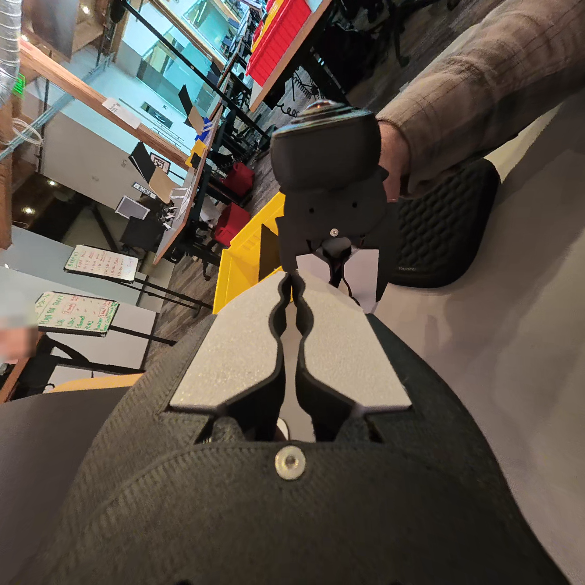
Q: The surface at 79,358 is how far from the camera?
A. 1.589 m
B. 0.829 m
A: A
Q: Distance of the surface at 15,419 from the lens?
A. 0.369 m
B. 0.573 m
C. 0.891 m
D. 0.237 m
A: A
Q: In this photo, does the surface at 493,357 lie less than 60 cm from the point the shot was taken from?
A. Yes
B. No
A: A
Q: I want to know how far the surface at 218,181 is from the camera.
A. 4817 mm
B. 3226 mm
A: B
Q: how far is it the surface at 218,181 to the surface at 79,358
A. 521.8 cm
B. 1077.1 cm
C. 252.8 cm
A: C
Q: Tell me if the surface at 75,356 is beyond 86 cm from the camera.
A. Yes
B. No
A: A
